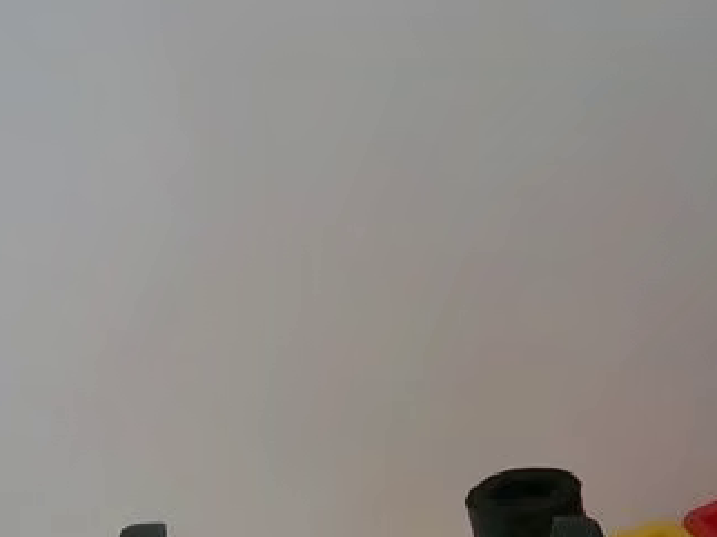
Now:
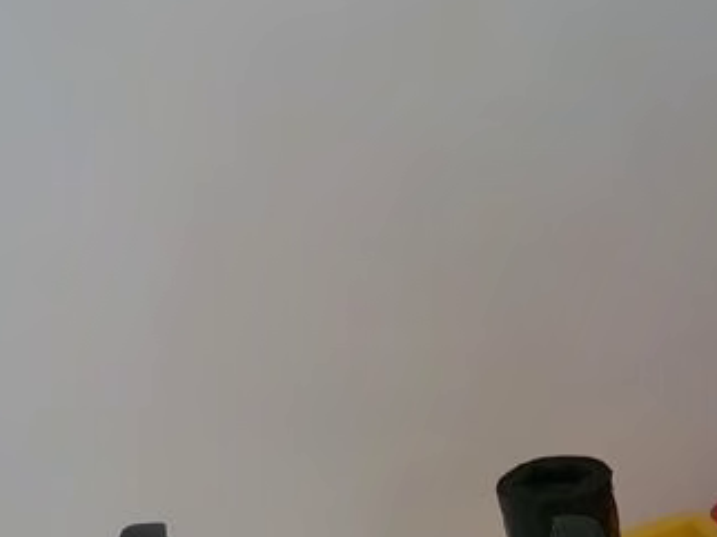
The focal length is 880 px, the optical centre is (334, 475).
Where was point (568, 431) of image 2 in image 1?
[536, 441]
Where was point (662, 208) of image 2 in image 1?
[634, 217]
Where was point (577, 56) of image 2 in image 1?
[549, 66]
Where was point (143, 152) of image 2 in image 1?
[111, 159]
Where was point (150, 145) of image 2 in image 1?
[118, 152]
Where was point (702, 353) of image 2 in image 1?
[674, 362]
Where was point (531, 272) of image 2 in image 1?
[503, 282]
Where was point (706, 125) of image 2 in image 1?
[678, 136]
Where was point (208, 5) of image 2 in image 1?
[177, 11]
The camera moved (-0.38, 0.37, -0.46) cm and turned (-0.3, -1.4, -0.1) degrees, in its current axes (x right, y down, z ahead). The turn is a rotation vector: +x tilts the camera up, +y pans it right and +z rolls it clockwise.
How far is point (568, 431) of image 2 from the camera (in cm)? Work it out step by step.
Match in image 1: (536, 441)
Lens distortion: small
Without the rotation = (536, 441) rotated by (0.3, 1.4, 0.1) degrees = (559, 437)
Shift in x = 559 - 568 = -9 px, too small to triangulate
Estimated depth ~ 54.2 cm
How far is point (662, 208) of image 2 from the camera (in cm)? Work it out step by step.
Match in image 1: (634, 217)
Lens distortion: small
Without the rotation = (634, 217) rotated by (0.3, 1.4, 0.1) degrees = (659, 210)
Shift in x = 659 - 662 = -3 px, too small to triangulate
Estimated depth ~ 50.6 cm
